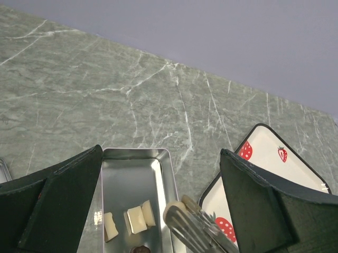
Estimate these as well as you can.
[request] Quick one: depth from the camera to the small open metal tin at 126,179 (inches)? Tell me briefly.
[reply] Looks like 13.9 inches.
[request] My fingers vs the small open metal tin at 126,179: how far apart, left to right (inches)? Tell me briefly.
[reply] Best guess: 2.6 inches left.
